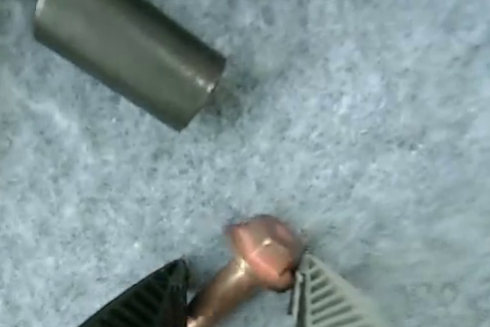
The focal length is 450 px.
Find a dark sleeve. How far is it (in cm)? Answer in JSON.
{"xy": [126, 44], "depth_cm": 8.3}
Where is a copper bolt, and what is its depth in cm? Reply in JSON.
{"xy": [238, 274], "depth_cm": 11.4}
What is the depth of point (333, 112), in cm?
10.4
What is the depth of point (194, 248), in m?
0.12
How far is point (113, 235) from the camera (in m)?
0.12
